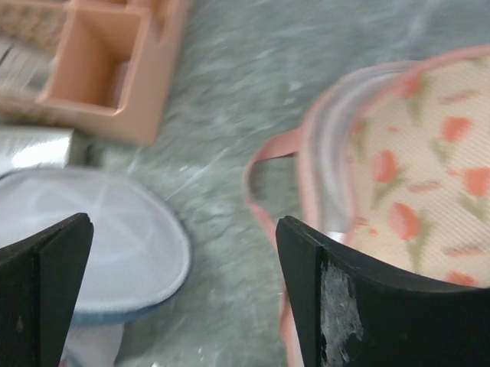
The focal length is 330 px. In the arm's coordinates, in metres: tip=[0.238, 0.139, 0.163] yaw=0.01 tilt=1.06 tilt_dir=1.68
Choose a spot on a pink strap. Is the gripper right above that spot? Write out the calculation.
Pink strap: pixel (279, 147)
Going straight down, the gripper lands at: (220, 233)
Offset right in the picture ≈ 0.056 m
Offset up in the picture ≈ 0.076 m
Picture right, in the arm's axes = (cos(yaw), sin(yaw)) = (cos(0.01), sin(0.01)) = (1.000, 0.010)
Picture up, in the arm's axes = (-sin(yaw), cos(yaw)) = (-0.010, 1.000)
Move = offset right × picture right + offset up × picture up = 0.056 × (1.000, 0.010) + 0.076 × (-0.010, 1.000) = (0.055, 0.077) m
Target = tip + move = (0.238, 0.139) + (0.055, 0.077) = (0.293, 0.216) m
Distance to move = √(0.055² + 0.077²) = 0.095 m
Lined up (within 0.02 m)? 0.095 ≥ 0.02, so no
